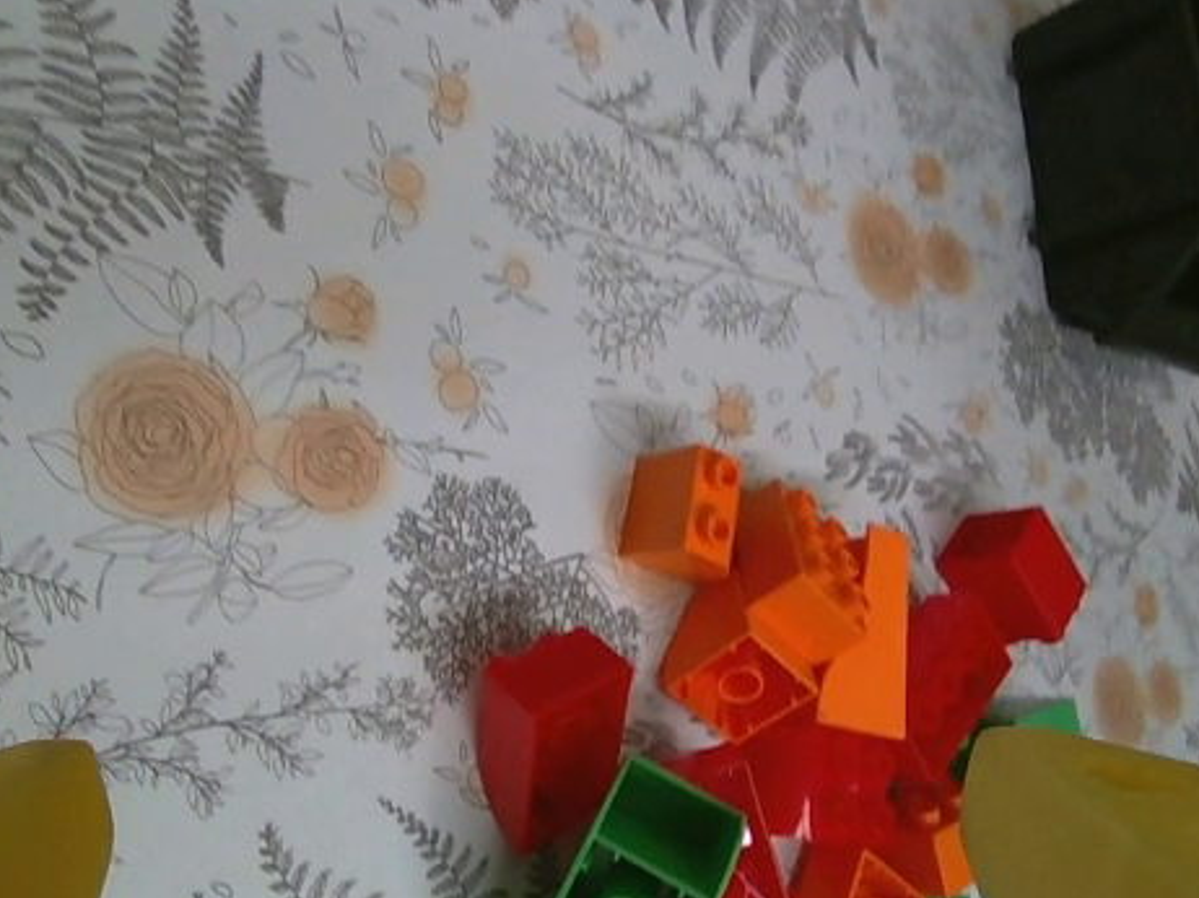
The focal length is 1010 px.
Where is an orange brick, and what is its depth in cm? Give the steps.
Pixel: (681, 504)
Edge pixels: (671, 575), (692, 447)
Span in pixels = sqrt((692 - 671)**2 + (575 - 447)**2) = 130 px
Actual span ~ 3.8 cm
Depth = focal length * actual span / span in pixels = 1010 * 3.8 / 130 = 29.5 cm
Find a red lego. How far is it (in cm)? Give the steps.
Pixel: (554, 699)
Edge pixels: (532, 849), (564, 633)
Span in pixels = sqrt((564 - 532)**2 + (849 - 633)**2) = 218 px
Actual span ~ 5.4 cm
Depth = focal length * actual span / span in pixels = 1010 * 5.4 / 218 = 25.0 cm
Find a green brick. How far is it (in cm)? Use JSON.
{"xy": [647, 881], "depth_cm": 23.3}
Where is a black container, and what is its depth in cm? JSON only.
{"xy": [1182, 240], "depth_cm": 41.2}
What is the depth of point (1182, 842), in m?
0.068
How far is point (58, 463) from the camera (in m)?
0.220
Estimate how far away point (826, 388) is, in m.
0.366
